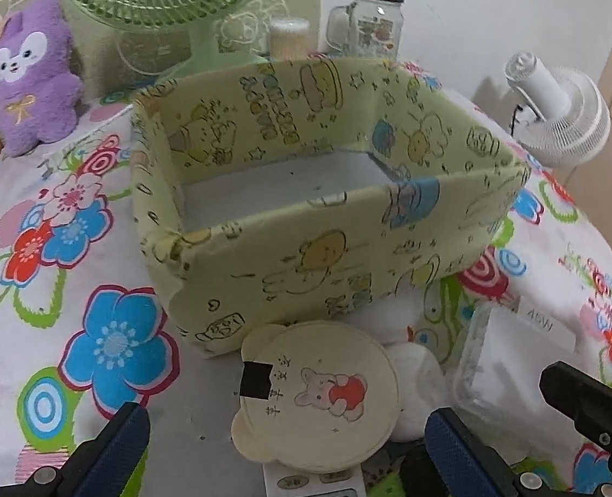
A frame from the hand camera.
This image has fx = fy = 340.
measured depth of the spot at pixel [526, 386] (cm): 12.1
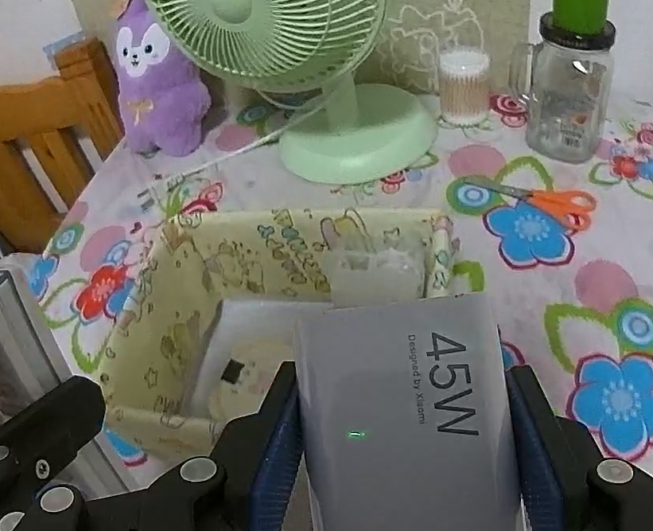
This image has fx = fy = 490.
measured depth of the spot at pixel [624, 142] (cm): 45.0
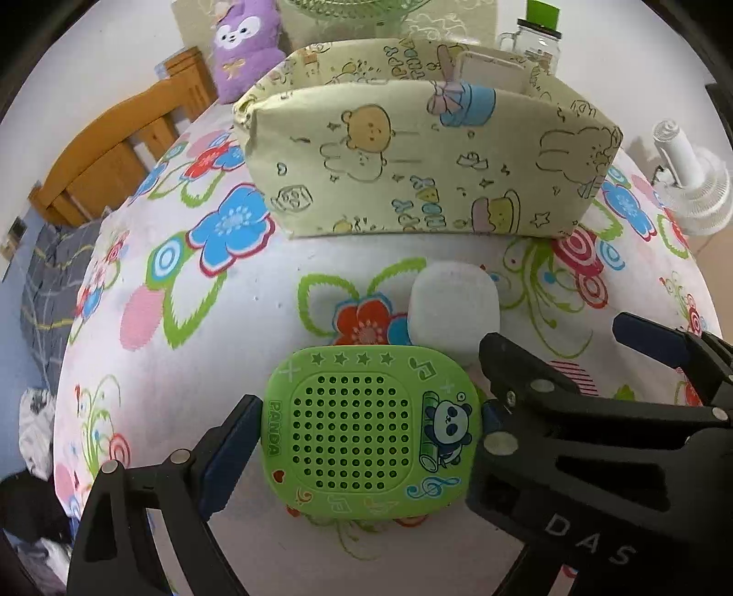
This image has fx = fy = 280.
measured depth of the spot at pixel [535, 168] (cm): 10.8
